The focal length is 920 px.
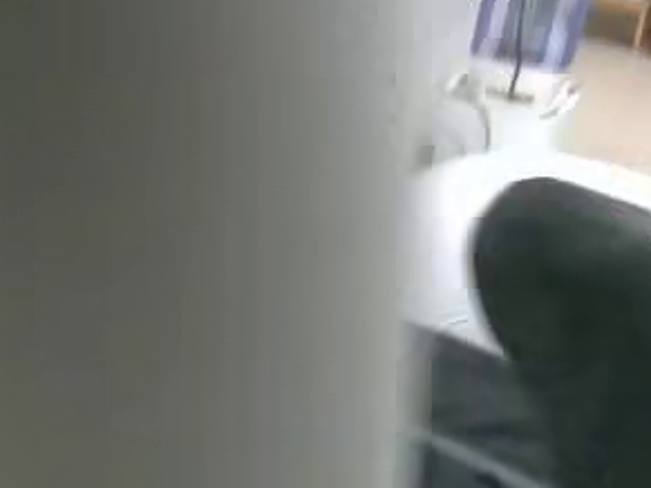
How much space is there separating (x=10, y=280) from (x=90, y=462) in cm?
1.4

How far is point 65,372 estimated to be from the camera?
0.180ft

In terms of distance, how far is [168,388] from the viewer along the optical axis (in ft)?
0.189

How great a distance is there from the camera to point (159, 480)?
6.0 cm

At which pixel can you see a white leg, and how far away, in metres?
(27, 160), 0.049 metres

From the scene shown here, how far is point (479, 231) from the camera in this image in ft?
0.336

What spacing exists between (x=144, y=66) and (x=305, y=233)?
0.015m

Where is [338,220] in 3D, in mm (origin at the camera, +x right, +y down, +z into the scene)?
(1, -2, 59)

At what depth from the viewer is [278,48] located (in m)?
0.052

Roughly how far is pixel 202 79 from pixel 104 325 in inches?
0.64

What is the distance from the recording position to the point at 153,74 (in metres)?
0.049

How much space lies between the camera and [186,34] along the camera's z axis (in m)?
0.049

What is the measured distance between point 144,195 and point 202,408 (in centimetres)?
1.6

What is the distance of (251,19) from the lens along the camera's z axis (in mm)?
50

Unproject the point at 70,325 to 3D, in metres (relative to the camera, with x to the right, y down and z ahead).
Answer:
(-0.015, 0.005, 0.054)
